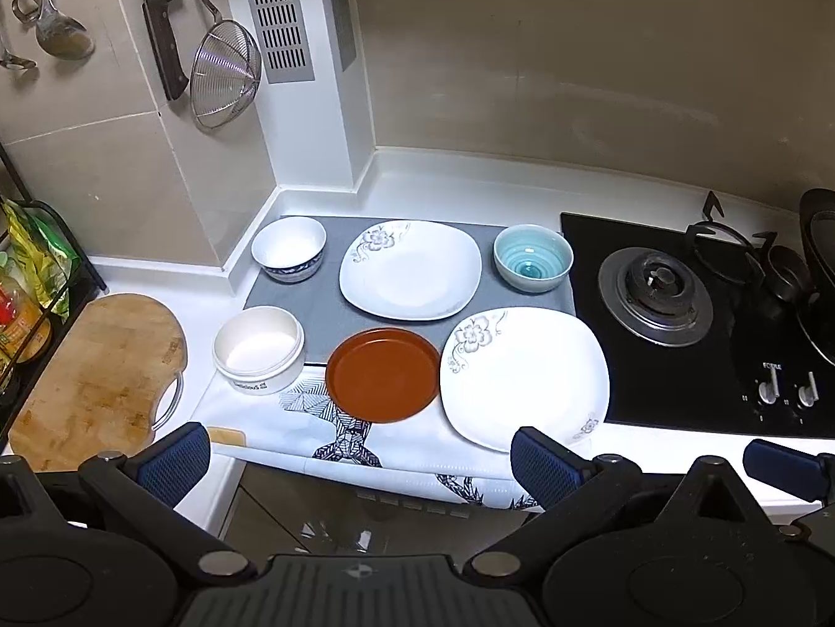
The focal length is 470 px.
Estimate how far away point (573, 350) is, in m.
0.572
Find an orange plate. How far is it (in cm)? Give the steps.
Position in the image: (381, 375)
Opposite edges: (325, 371), (438, 378)
Size in pixels = √((438 − 325)² + (378 − 371)²) = 113 px
Actual size ≈ 14.5 cm
Depth = focal length × actual size ÷ size in pixels = 470 × 14.5 ÷ 113 = 60.3 cm
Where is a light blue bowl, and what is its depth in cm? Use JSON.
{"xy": [532, 258], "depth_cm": 69.4}
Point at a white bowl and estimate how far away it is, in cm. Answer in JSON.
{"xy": [288, 249], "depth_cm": 70.8}
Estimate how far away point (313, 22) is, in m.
0.573
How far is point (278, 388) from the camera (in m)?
0.601
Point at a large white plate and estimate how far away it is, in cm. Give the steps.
Position in the image: (401, 269)
Opposite edges: (340, 270), (481, 270)
Size in pixels = 481 − 340 = 141 px
Actual size ≈ 20.9 cm
Depth = focal length × actual size ÷ size in pixels = 470 × 20.9 ÷ 141 = 69.7 cm
